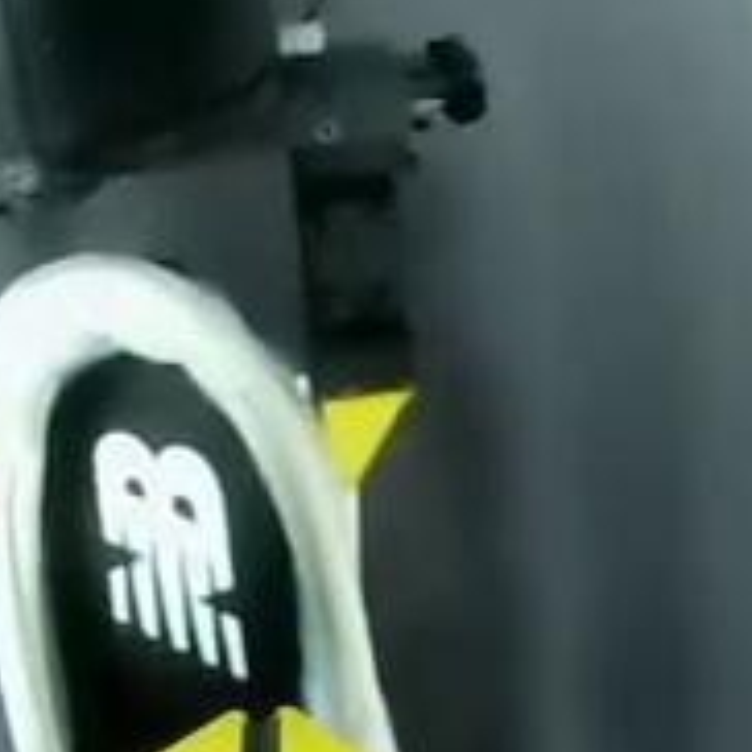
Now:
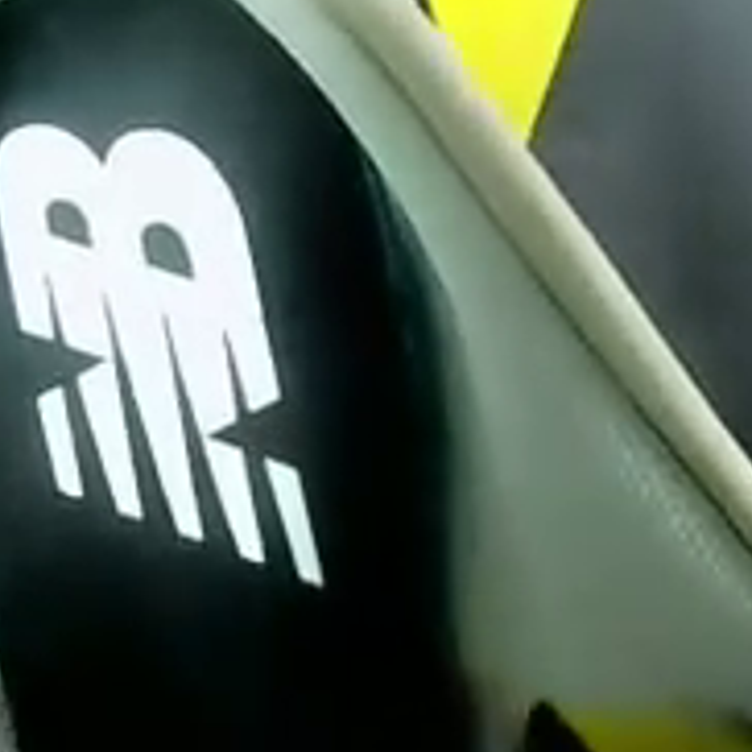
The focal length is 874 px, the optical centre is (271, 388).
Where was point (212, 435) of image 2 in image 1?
[197, 601]
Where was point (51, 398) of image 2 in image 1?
[116, 573]
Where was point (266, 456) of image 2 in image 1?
[223, 613]
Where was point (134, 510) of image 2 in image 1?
[152, 632]
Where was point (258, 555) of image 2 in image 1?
[213, 661]
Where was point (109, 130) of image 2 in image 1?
[160, 443]
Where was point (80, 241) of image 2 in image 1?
[140, 497]
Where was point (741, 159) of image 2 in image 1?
[492, 450]
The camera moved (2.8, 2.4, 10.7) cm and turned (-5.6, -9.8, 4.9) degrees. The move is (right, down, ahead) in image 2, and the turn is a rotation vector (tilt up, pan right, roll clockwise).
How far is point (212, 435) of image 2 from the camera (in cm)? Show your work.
In image 1: (197, 601)
Lens distortion: small
Corrected for the turn = (197, 601) rotated by (5.6, 9.8, -4.9) degrees = (361, 512)
Disparity in x = 361 − 212 = 149 px
Pixels from centre = 361 − 271 = 90 px
Depth = (focal length × move right − pixels from centre × move ahead) ÷ disparity = (874 × 2.8 − 90 × 10.7) ÷ 149 = (2447.2 − 963) ÷ 149 = 1484.2 ÷ 149 = 10.0 cm
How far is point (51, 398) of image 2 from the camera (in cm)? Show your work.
In image 1: (116, 573)
Lens distortion: small
Corrected for the turn = (116, 573) rotated by (5.6, 9.8, -4.9) degrees = (280, 489)
Disparity in x = 280 − 51 = 229 px
Pixels from centre = 280 − 271 = 9 px
Depth = (focal length × move right − pixels from centre × move ahead) ÷ disparity = (874 × 2.8 − 9 × 10.7) ÷ 229 = (2447.2 − 96.3) ÷ 229 = 2350.9 ÷ 229 = 10.3 cm
